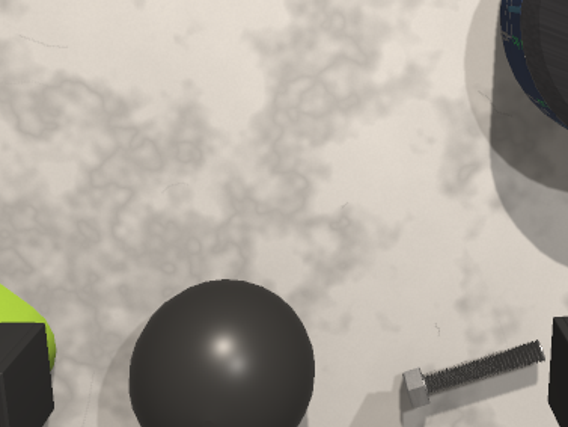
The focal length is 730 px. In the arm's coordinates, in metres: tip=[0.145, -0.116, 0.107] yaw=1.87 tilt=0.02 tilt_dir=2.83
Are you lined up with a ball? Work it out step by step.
Ball: pixel (222, 374)
Where the gripper would land: (313, 230)
Offset right in the picture ≈ -0.024 m
Offset up in the picture ≈ -0.023 m
Picture right, in the arm's axes = (cos(yaw), sin(yaw)) = (cos(1.87), sin(1.87)) = (-0.295, 0.956)
Picture up, in the arm's axes = (-sin(yaw), cos(yaw)) = (-0.956, -0.295)
Move = offset right · picture right + offset up · picture up = -0.024 · (-0.295, 0.956) + (-0.023) · (-0.956, -0.295) = (0.029, -0.016) m
Goal = tip + move = (0.145, -0.116) + (0.029, -0.016) = (0.174, -0.132) m
Length of the move = √(0.029² + (-0.016)²) = 0.033 m
Lined up (within 0.02 m)? 0.033 ≥ 0.02, so no
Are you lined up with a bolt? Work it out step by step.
Bolt: pixel (469, 371)
Where the gripper would land: (313, 230)
Offset right in the picture ≈ 0.054 m
Offset up in the picture ≈ -0.049 m
Picture right, in the arm's axes = (cos(yaw), sin(yaw)) = (cos(1.87), sin(1.87)) = (-0.295, 0.956)
Picture up, in the arm's axes = (-sin(yaw), cos(yaw)) = (-0.956, -0.295)
Move = offset right · picture right + offset up · picture up = 0.054 · (-0.295, 0.956) + (-0.049) · (-0.956, -0.295) = (0.031, 0.066) m
Goal = tip + move = (0.145, -0.116) + (0.031, 0.066) = (0.176, -0.050) m
Length of the move = √(0.031² + 0.066²) = 0.073 m
Lined up (within 0.02 m)? 0.073 ≥ 0.02, so no
